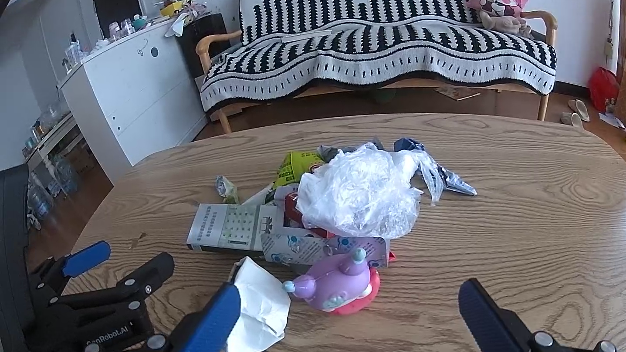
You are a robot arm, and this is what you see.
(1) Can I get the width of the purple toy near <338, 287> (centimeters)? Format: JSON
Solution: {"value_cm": 3.7}
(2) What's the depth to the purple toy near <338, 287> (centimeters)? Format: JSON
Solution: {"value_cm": 18.0}
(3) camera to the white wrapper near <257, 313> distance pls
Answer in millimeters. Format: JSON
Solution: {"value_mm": 185}
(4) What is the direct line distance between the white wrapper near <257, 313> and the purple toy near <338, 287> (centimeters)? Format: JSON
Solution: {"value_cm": 6.7}
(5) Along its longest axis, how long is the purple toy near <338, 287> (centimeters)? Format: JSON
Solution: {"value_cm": 5.5}
